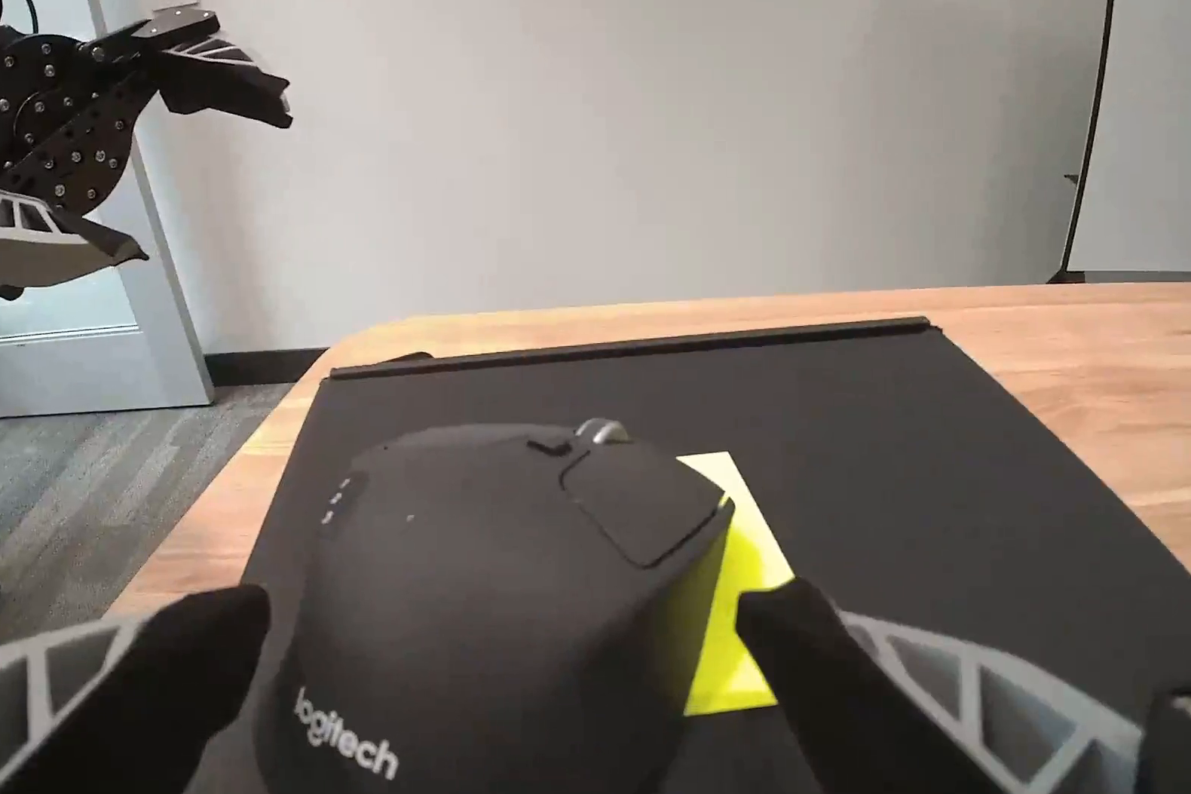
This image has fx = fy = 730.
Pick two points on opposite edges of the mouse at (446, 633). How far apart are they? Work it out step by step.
Actual span ≈ 6.5 cm
Endpoints: (302, 592), (685, 703)
Span in the image = √((685 - 302)² + (703 - 592)²) = 399 px
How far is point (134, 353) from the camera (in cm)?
204.0
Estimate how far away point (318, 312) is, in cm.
206.5
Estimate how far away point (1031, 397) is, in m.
0.46
